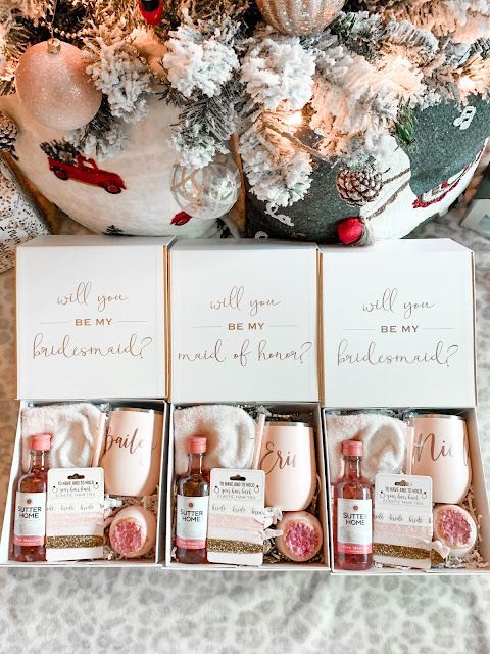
1. How far does the camera sit from the open gift box lid seen at (x=398, y=325) in metres?
around 1.25 metres
2. What depth would a depth sensor at the camera report for the gift tag seen at (x=75, y=514) in metres?
around 1.24 metres
3. The white gift box seen at (x=245, y=341) and the gift tag seen at (x=75, y=514): distance in metres?
around 0.32 metres
